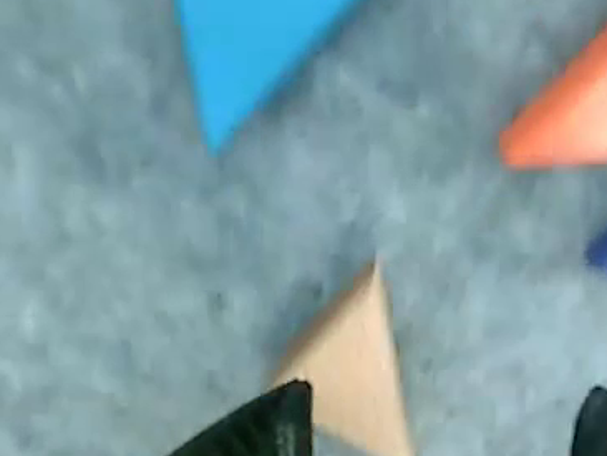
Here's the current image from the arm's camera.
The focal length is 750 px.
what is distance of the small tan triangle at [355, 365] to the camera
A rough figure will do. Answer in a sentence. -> The depth of the small tan triangle at [355, 365] is 5 in.
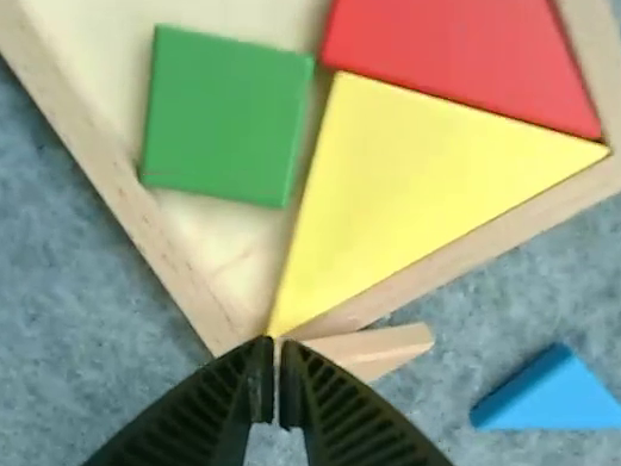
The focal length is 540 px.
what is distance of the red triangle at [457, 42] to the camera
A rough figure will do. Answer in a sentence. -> The depth of the red triangle at [457, 42] is 5 in.
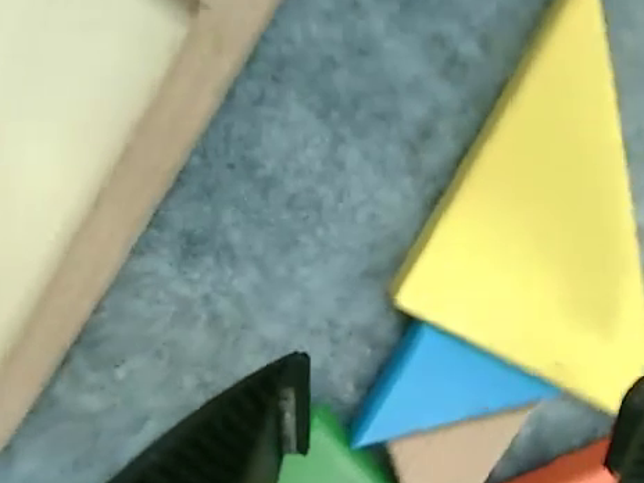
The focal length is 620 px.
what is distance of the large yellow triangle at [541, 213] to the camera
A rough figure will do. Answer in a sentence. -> The depth of the large yellow triangle at [541, 213] is 5 in.
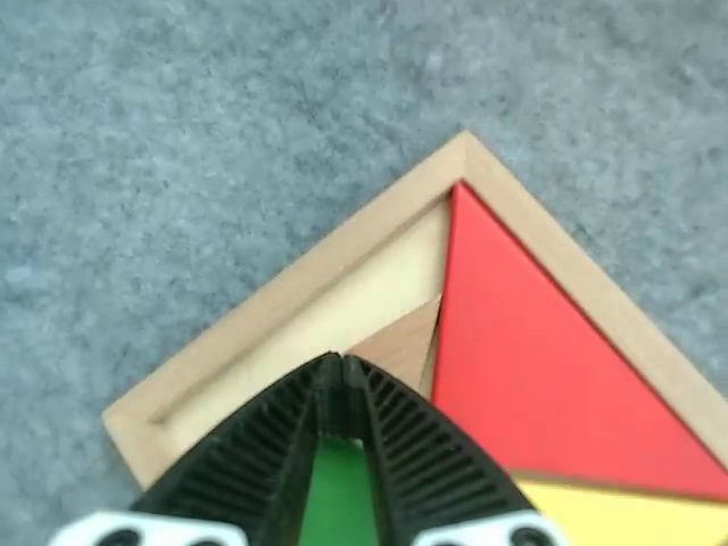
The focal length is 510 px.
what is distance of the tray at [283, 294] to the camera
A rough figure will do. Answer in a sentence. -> The depth of the tray at [283, 294] is 5 in.
